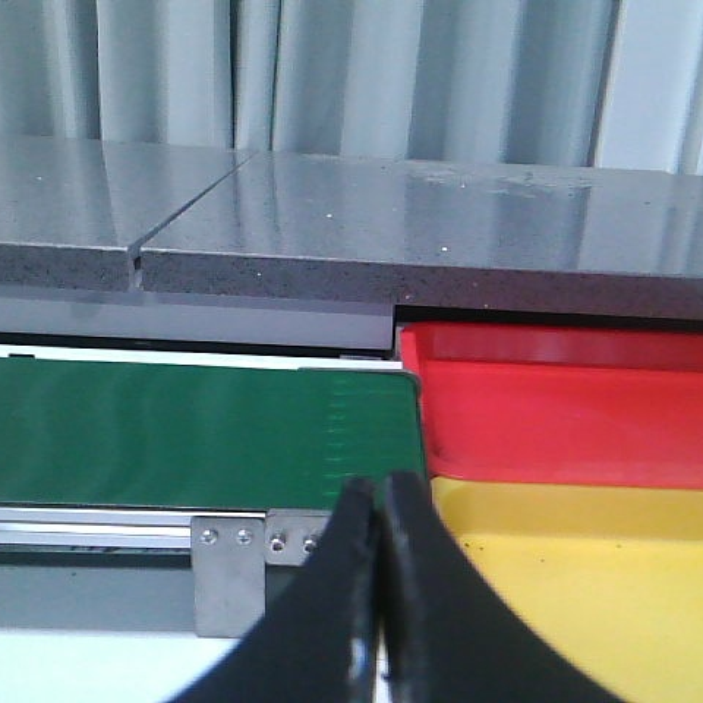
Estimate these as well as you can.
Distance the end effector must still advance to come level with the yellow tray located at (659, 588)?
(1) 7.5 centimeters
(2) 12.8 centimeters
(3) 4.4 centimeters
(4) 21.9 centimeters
4
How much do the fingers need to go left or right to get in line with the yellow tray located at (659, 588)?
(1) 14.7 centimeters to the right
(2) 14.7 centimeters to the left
1
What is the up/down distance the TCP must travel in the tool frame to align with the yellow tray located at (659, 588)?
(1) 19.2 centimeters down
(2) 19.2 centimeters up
1
